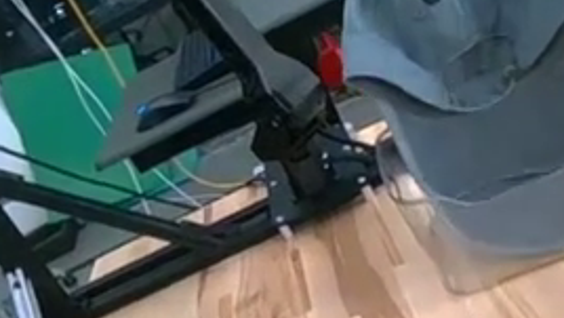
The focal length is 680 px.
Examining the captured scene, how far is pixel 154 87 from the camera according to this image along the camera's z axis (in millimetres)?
1516

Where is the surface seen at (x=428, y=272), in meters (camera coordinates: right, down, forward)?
(0.136, 0.106, 0.625)

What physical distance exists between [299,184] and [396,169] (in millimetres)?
117

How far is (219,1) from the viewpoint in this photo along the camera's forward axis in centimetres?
76.4

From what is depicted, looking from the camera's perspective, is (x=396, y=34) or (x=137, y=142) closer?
(x=396, y=34)

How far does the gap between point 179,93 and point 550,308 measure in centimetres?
93.7

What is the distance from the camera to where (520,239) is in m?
0.559

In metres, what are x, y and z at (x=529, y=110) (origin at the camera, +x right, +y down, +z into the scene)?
(0.197, -0.037, 0.551)

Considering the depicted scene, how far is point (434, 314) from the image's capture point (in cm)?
56.9

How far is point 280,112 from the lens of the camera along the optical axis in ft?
2.526

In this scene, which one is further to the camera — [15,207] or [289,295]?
[15,207]

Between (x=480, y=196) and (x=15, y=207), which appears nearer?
(x=480, y=196)

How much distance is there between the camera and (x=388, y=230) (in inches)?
28.47

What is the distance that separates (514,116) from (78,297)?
600 millimetres

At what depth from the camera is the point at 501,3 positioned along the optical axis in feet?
1.773

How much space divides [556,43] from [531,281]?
0.617 ft

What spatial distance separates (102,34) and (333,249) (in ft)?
10.843

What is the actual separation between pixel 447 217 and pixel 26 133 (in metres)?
3.462

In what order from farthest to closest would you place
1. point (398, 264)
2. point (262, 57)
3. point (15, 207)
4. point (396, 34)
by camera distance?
point (15, 207) → point (262, 57) → point (398, 264) → point (396, 34)

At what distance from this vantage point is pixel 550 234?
1.811ft

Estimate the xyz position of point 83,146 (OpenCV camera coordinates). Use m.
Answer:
(-1.061, -0.060, 3.679)

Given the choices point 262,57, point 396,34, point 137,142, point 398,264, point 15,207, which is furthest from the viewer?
point 137,142

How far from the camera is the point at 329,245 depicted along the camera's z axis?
2.476 ft
